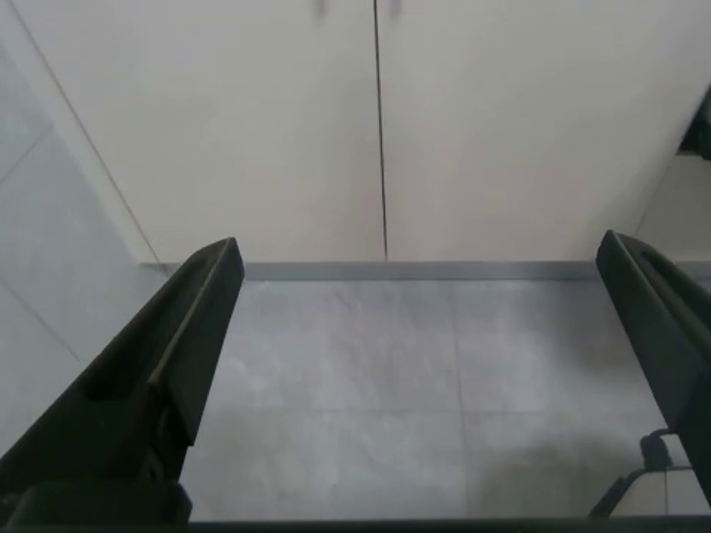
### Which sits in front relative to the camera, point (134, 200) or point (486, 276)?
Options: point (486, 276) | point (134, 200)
point (134, 200)

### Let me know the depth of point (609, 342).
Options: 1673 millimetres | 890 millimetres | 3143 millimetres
890 millimetres

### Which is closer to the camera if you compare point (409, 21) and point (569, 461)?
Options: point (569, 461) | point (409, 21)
point (409, 21)

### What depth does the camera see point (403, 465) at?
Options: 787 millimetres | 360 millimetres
787 millimetres

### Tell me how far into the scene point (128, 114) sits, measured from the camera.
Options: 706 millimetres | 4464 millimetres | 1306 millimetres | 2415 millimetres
706 millimetres

